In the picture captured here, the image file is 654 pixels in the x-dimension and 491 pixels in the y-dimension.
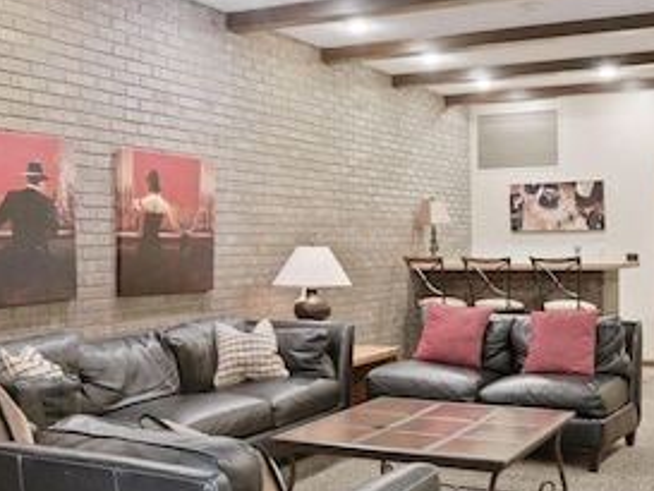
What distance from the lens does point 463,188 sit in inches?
374

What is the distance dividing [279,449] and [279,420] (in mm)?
166

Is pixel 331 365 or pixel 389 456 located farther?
pixel 331 365

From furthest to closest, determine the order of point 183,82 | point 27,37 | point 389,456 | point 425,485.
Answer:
1. point 183,82
2. point 27,37
3. point 389,456
4. point 425,485

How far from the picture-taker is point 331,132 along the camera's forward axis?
23.9ft

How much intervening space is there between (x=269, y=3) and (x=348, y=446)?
3.25m

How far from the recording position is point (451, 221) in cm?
880

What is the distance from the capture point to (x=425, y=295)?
8.40 m

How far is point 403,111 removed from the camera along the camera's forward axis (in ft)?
27.6

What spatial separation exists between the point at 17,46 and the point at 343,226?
331 cm

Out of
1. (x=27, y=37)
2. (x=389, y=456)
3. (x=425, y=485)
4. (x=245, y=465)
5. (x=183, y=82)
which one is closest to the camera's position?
(x=245, y=465)

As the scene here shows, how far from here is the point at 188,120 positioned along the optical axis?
19.1 feet

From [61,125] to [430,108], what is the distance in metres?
4.69

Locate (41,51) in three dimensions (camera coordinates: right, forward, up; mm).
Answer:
(-1483, 4842, 1020)

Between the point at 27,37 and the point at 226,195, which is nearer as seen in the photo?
the point at 27,37

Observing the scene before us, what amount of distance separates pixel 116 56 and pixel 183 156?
76 cm

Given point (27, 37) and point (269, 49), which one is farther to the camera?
point (269, 49)

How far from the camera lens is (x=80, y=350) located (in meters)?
4.60

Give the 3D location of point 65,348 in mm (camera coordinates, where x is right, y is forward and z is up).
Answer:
(-1265, 4508, -504)

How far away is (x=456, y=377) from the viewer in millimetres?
5358

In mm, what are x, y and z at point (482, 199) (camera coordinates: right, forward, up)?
(1707, 9591, 496)

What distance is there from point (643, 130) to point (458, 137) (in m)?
1.90

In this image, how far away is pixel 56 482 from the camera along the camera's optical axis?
199 cm
